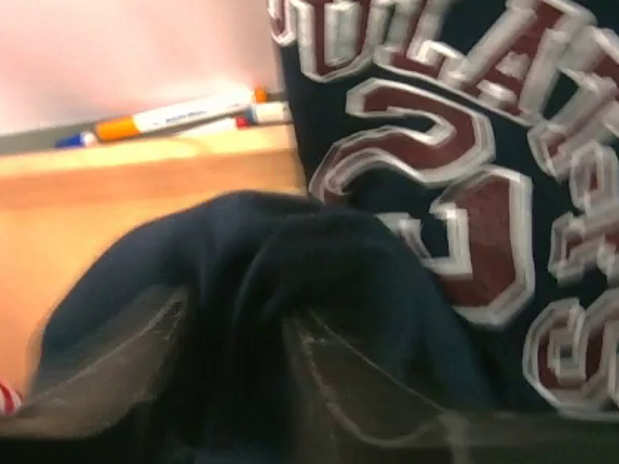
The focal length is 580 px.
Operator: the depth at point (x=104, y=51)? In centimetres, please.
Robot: 34.1 centimetres
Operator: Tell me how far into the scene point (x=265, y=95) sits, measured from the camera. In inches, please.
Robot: 14.8 inches
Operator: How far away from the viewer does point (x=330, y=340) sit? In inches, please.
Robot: 4.1 inches
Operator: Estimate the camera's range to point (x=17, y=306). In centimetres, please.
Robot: 36.1 centimetres
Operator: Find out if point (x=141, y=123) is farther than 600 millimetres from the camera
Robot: Nope
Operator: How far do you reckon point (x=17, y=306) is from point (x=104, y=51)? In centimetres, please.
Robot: 17.3 centimetres
